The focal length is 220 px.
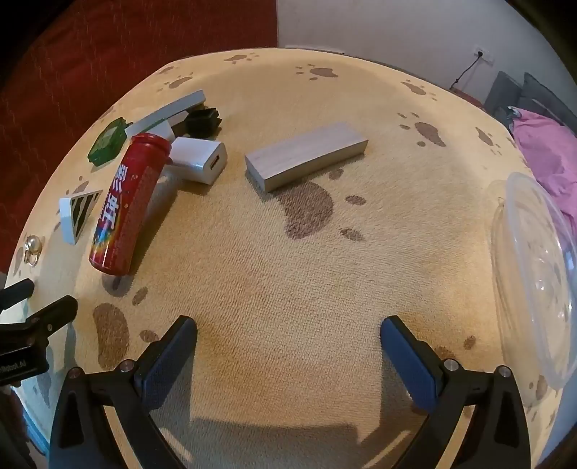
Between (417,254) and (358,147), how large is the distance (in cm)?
8.9

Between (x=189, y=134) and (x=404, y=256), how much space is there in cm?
19.8

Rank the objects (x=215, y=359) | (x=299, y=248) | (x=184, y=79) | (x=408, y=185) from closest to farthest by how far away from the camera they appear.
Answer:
(x=215, y=359)
(x=299, y=248)
(x=408, y=185)
(x=184, y=79)

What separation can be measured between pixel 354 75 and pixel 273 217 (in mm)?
268

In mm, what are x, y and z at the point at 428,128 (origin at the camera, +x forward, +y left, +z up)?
(183, -154, 141)

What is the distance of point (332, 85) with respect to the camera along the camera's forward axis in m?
0.209

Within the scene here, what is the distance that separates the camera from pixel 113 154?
0.164 metres

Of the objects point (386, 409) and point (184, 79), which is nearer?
point (386, 409)

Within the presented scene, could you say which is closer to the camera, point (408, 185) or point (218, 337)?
point (218, 337)

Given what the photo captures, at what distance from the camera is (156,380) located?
62mm

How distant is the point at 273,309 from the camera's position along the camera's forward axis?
113mm

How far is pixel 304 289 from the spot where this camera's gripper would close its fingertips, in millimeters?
23

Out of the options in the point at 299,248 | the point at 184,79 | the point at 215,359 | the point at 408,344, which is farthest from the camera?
the point at 184,79

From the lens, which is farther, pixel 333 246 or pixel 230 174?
pixel 230 174

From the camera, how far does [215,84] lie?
0.712ft

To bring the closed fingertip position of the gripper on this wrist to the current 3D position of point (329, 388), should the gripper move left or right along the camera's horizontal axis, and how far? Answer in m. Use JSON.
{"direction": "right", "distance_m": 0.019}

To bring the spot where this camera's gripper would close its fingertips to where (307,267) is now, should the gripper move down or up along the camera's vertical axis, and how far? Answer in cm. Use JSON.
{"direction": "up", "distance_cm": 3.0}

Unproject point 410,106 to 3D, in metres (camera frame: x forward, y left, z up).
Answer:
(0.200, -0.150, 0.184)

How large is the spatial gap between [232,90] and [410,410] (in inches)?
13.13

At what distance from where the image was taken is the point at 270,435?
0.086 metres

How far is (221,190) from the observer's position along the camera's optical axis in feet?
0.471

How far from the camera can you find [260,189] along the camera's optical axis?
0.143 m

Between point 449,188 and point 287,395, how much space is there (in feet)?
0.638

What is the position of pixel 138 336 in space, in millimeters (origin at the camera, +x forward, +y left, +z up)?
(105, 91, -49)

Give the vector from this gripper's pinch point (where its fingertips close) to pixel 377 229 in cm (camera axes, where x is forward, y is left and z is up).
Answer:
(0.3, -5.4, 5.2)

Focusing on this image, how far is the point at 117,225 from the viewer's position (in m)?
0.099

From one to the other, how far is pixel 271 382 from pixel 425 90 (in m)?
0.420
